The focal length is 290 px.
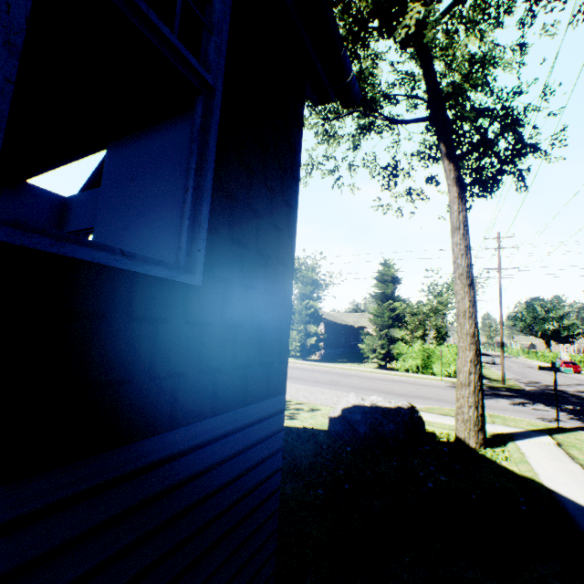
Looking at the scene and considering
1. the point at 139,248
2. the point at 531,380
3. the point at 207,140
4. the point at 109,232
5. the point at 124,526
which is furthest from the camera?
the point at 531,380

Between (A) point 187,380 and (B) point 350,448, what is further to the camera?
(B) point 350,448

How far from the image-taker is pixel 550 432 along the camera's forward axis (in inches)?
406

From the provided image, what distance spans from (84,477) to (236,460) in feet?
3.52

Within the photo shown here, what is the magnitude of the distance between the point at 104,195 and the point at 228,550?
4.55 meters

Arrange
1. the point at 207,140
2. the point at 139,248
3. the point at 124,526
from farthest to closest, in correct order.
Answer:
1. the point at 139,248
2. the point at 207,140
3. the point at 124,526

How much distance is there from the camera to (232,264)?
203 cm

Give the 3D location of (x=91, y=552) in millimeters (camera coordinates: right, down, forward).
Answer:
(-833, 1084, 1215)

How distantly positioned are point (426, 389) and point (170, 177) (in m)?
19.3

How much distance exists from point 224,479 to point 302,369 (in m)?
23.1

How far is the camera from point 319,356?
1464 inches

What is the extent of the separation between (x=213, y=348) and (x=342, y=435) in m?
8.14

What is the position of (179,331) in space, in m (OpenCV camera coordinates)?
(-0.63, 0.22, 1.62)

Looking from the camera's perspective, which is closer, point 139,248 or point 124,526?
point 124,526

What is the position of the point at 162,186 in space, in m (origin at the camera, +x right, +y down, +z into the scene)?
(-1.63, -1.33, 3.68)

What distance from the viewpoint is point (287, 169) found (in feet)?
9.05

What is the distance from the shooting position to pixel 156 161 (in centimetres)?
382

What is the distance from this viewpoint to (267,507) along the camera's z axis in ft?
7.94

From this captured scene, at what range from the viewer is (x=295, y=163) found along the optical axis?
290 centimetres

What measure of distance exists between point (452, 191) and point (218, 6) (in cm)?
999

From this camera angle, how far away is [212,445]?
72.7 inches

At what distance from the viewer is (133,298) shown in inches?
54.5

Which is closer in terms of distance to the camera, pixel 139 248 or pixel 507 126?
pixel 139 248
